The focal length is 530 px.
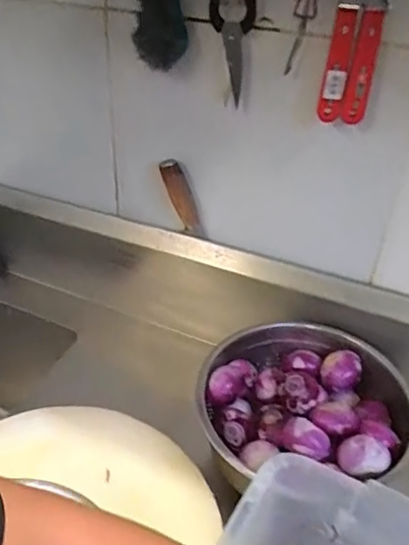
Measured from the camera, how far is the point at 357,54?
56.1 centimetres

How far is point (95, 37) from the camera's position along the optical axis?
72.4cm

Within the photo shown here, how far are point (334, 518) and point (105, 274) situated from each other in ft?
1.743

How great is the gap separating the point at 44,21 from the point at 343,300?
1.750 feet

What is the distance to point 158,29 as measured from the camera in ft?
1.942

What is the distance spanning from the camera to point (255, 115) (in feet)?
2.261

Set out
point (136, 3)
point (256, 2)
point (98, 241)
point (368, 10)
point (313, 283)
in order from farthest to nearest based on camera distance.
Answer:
point (98, 241), point (313, 283), point (136, 3), point (256, 2), point (368, 10)

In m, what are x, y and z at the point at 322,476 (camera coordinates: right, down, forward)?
(0.112, 0.195, 0.519)

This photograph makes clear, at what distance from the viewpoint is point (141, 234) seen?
2.700ft

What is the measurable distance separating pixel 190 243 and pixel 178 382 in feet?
0.799

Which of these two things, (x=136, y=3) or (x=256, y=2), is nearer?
(x=256, y=2)

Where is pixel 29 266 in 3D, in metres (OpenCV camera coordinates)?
(-0.319, -0.011, 0.954)

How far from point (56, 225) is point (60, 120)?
312 millimetres

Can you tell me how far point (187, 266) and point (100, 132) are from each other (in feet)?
1.365

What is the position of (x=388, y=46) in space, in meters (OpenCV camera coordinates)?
(0.189, -0.233, 0.552)

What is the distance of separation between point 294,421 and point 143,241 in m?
0.359

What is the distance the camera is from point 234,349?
736 mm

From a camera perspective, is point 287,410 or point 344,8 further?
point 287,410

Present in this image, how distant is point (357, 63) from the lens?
1.854 feet

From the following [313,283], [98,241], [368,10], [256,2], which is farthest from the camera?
[98,241]

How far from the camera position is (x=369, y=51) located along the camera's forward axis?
558 millimetres

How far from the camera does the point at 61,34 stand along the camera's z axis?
2.240ft

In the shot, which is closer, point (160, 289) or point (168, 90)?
point (168, 90)
